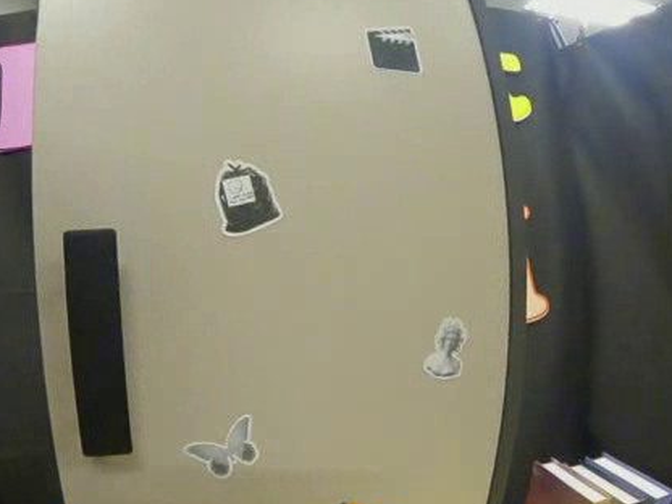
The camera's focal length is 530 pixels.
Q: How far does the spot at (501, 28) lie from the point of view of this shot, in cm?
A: 119.6 cm
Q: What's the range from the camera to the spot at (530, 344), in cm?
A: 103.1 cm
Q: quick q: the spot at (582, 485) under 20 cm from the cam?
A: nope
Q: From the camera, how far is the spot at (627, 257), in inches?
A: 39.7 in
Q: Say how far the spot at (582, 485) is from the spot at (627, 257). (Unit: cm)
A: 64.8 cm
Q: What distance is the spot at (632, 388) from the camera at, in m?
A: 0.941 m
